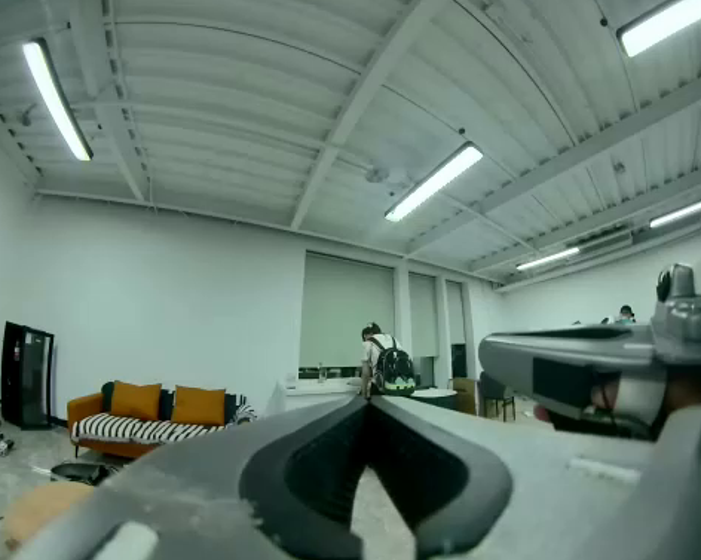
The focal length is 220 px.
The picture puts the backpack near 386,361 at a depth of 182 centimeters.
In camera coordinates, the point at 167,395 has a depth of 176 centimeters.
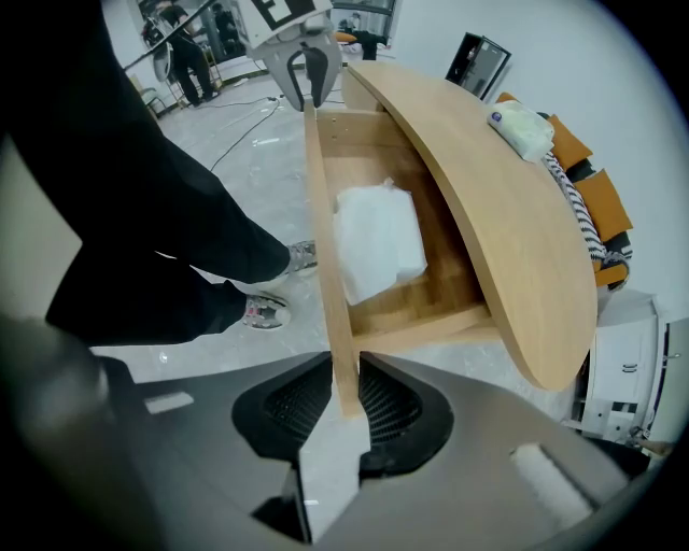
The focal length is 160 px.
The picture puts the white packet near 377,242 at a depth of 14 centimeters.
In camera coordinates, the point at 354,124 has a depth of 22 centimeters.
